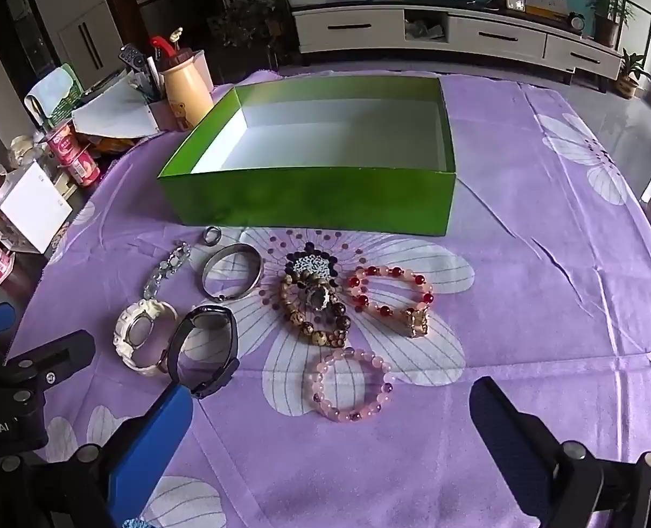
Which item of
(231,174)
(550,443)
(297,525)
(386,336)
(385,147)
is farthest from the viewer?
(385,147)

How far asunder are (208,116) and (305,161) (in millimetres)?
136

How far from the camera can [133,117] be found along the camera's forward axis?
469 millimetres

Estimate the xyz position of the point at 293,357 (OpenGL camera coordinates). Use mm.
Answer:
(-25, -70, -243)

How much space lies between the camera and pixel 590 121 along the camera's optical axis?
3.963ft

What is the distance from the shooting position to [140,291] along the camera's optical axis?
11.98 inches

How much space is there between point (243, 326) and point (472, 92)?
508mm

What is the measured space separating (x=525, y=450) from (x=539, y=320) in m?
0.20

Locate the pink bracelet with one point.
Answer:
[316,379]

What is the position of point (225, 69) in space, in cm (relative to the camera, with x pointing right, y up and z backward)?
(-57.7, 113.0, -161.4)

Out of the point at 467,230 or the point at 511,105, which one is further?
the point at 511,105

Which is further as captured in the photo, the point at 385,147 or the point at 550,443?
the point at 385,147

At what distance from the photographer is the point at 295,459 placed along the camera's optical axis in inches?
7.63

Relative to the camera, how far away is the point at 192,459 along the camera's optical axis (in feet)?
0.65

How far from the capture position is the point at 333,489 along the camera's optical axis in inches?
7.02

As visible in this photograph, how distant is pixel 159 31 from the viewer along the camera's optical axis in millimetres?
2284

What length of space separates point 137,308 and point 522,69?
221.1cm

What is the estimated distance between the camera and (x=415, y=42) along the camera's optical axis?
4.982 feet

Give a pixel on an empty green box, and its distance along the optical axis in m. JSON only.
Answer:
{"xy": [316, 201], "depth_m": 0.285}
